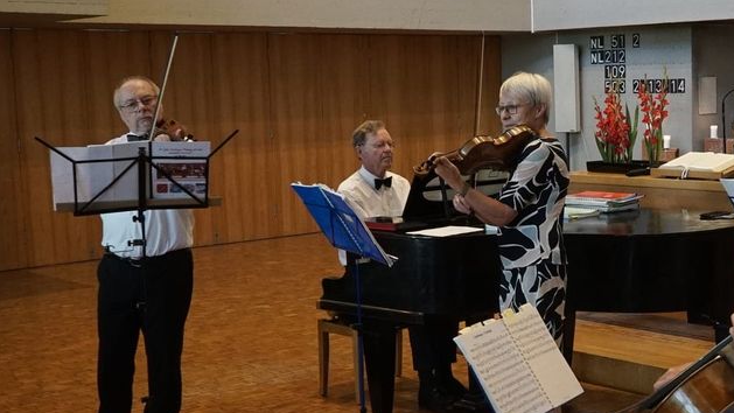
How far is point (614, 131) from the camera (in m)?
6.855
